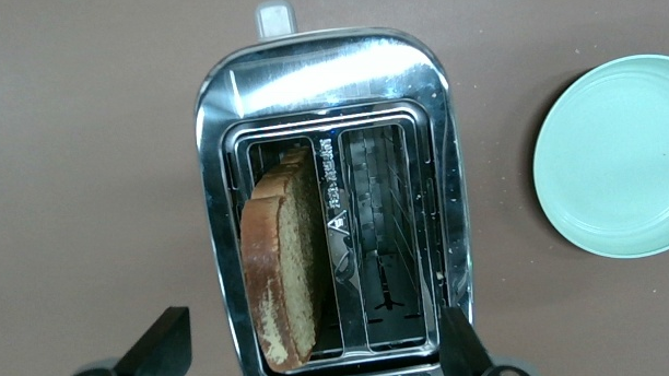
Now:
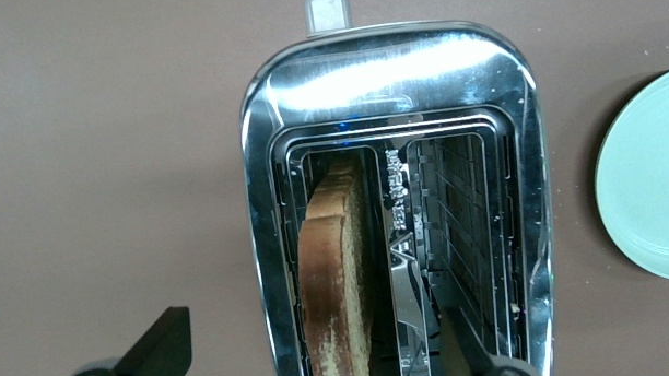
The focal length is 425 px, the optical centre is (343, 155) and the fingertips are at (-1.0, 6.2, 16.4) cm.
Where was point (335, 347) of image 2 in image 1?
[272, 304]
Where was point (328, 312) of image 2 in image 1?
[265, 275]
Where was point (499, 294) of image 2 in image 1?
[424, 263]
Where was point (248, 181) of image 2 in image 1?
[203, 169]
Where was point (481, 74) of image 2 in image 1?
[399, 73]
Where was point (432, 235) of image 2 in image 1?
[380, 219]
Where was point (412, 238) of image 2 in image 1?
[347, 216]
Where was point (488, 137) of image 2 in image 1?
[407, 126]
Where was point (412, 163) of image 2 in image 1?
[359, 154]
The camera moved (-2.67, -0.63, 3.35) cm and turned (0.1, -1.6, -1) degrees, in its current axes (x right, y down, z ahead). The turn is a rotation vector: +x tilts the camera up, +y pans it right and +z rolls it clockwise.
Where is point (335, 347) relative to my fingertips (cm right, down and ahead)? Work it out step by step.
Same point in image 1: (272, 304)
Lens distortion: small
Without the rotation = (272, 304) rotated by (-0.1, 1.6, 1) degrees = (282, 303)
Parallax in x = 282 - 335 = -53 px
Pixels from centre = 282 - 343 = -61 px
Depth = (focal length * move right - pixels from centre * move ahead) / parallax = (425 * (-2.67) - (-61) * 3.35) / (-53) = (-1134.75 - (-204.35)) / (-53) = -930.4 / (-53) = 17.6 cm
Right of the camera = (x - centre x) * depth / focal length = (335 - 343) * 17.6 / 425 = -0.3 cm
Down from the camera = (y - centre y) * depth / focal length = (347 - 155) * 17.6 / 425 = 8.0 cm
From the fingertips = (right, down, depth) - fingertips = (-0.3, 8.0, 17.6) - (-1.0, 6.2, 16.4) = (0.7, 1.8, 1.2) cm
Would the fingertips close on that exact spot? no
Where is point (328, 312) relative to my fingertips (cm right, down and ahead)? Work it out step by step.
Same point in image 1: (265, 275)
Lens distortion: small
Without the rotation = (265, 275) rotated by (-0.1, 1.6, 1) degrees = (275, 274)
Parallax in x = 275 - 328 = -53 px
Pixels from centre = 275 - 343 = -68 px
Depth = (focal length * move right - pixels from centre * move ahead) / parallax = (425 * (-2.67) - (-68) * 3.35) / (-53) = (-1134.75 - (-227.8)) / (-53) = -906.95 / (-53) = 17.1 cm
Right of the camera = (x - centre x) * depth / focal length = (328 - 343) * 17.1 / 425 = -0.6 cm
Down from the camera = (y - centre y) * depth / focal length = (312 - 155) * 17.1 / 425 = 6.3 cm
From the fingertips = (right, down, depth) - fingertips = (-0.6, 6.3, 17.1) - (-1.0, 6.2, 16.4) = (0.4, 0.1, 0.7) cm
Would the fingertips close on that exact spot? maybe
